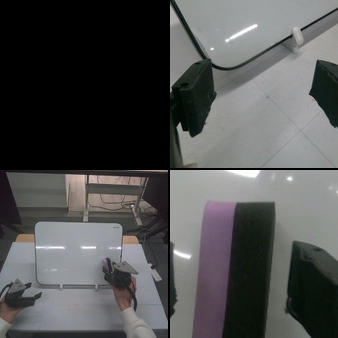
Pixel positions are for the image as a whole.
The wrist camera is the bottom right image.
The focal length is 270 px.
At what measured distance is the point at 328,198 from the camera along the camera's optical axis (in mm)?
148

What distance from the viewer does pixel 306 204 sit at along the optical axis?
5.88 inches

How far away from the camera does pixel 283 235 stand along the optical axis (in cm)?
15.0

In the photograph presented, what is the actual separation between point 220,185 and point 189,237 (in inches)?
1.41

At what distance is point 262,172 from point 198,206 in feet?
0.135

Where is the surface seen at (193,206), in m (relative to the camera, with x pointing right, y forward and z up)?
(-0.036, 0.155, 0.029)

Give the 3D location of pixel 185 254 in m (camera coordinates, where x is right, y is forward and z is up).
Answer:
(-0.041, 0.155, 0.000)

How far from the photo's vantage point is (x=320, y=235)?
0.149m

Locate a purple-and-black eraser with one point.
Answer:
(231, 303)

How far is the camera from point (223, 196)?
0.153 m

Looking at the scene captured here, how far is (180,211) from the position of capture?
0.511ft

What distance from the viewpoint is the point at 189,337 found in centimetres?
15.2

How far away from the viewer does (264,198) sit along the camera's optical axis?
15.1 centimetres
